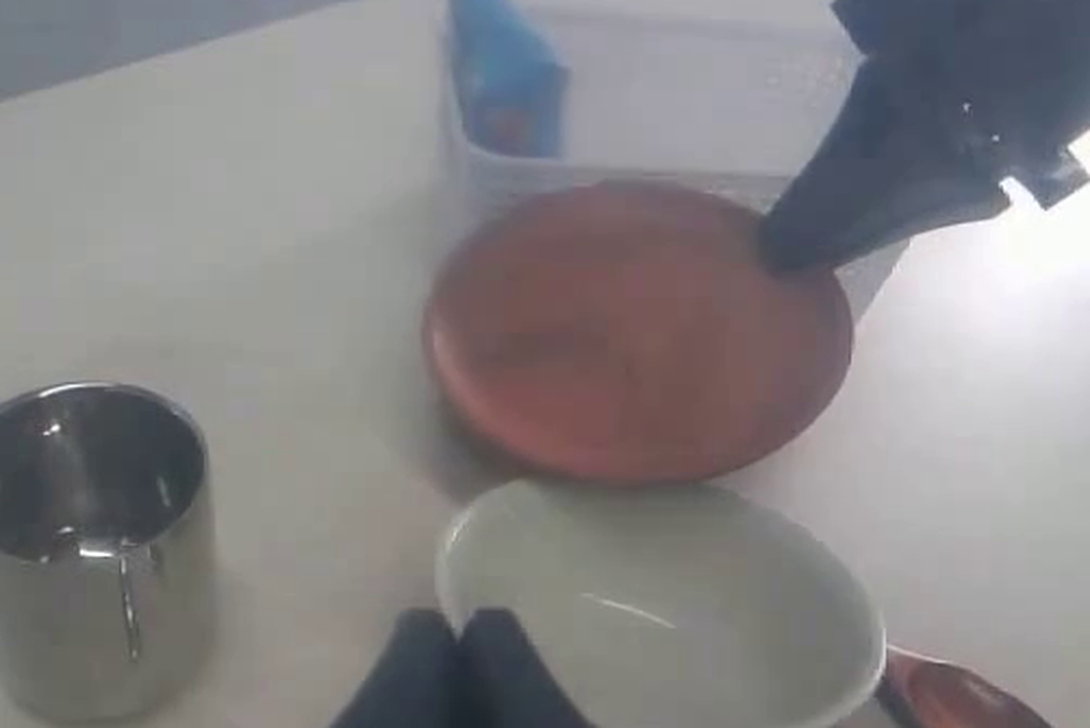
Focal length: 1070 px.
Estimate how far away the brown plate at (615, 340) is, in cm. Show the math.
True span ≈ 15.6 cm
Opposite edges: (424, 333), (852, 333)
Apparent span = 852 − 424 = 428 px
Distance from the camera = focal length × true span ÷ apparent span = 1070 × 15.6 ÷ 428 = 39.0 cm
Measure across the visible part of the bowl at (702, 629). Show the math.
True span ≈ 11.7 cm
Opposite edges: (501, 487), (835, 723)
Apparent span = √((835 − 501)² + (723 − 487)²) = 409 px
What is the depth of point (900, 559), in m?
0.415
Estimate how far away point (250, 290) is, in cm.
48.5
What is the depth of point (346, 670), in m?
0.347
